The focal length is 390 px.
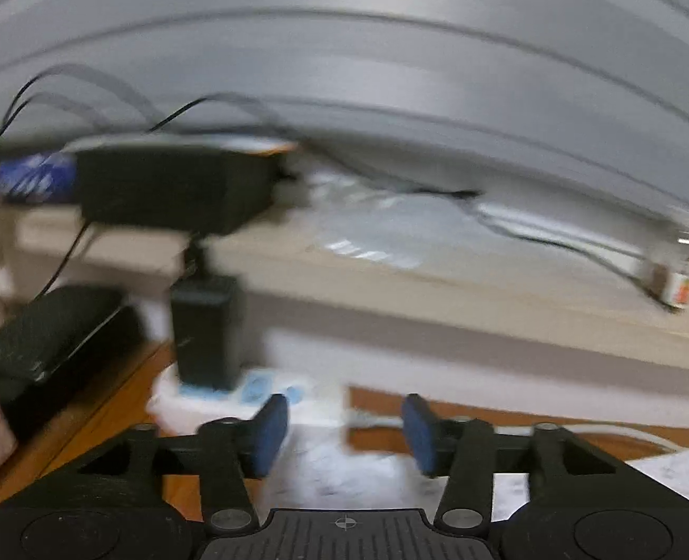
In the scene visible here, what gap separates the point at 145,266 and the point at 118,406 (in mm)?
99

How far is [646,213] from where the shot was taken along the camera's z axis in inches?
10.80

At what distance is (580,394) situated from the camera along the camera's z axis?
0.898 feet

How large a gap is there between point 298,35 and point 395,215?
0.560ft

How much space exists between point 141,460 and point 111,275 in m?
0.25

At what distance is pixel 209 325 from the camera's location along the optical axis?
0.677ft

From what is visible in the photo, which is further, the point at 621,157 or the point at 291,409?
the point at 621,157

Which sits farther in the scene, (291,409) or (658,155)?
(658,155)

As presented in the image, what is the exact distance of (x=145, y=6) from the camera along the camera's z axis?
278 mm

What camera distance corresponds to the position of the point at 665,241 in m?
0.26

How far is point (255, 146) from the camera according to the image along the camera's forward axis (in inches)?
9.29

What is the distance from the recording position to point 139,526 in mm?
49

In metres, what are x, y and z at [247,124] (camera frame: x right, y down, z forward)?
(-0.078, -0.126, 0.295)

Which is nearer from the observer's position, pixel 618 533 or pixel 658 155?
pixel 618 533

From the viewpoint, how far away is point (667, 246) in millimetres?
254

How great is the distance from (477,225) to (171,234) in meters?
0.22

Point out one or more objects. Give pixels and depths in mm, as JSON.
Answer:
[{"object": "black adapter", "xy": [205, 342], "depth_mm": 210}]

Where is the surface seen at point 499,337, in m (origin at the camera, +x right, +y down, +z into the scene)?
(0.112, 0.041, 0.270)
